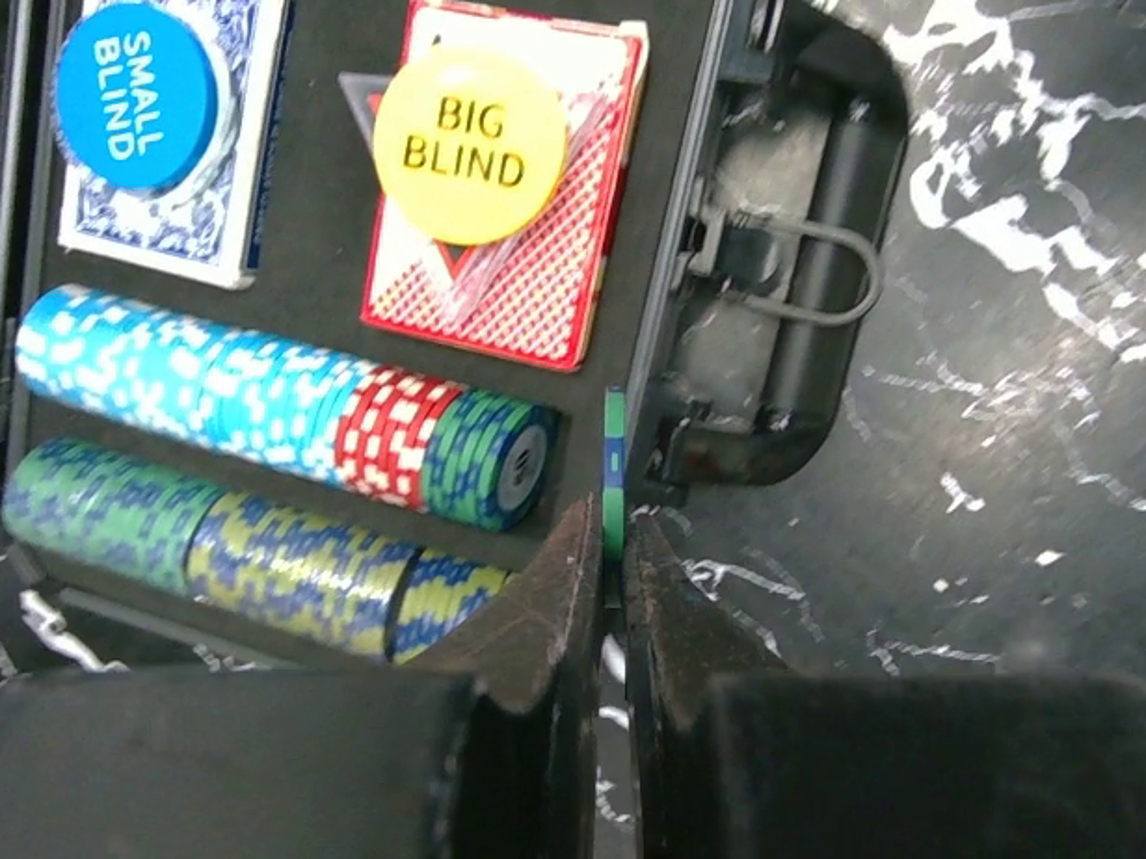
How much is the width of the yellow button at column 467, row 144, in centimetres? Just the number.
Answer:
5.1
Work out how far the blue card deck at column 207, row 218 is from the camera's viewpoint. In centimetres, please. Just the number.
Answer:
23.8
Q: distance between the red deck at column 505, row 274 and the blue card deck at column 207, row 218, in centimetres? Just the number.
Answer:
9.5
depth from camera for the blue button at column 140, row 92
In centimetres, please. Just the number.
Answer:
22.0
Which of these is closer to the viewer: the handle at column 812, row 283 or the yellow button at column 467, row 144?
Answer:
yellow button
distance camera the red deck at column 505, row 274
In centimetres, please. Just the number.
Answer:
22.0
